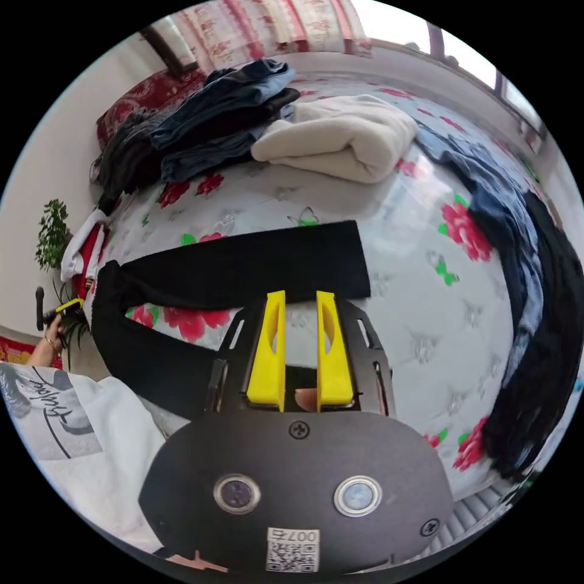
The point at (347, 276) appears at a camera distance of 25 centimetres.
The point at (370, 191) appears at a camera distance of 29 centimetres.
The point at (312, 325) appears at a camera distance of 25 centimetres.
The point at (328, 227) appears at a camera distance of 28 centimetres.
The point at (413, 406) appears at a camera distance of 19 centimetres.
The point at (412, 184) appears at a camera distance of 27 centimetres.
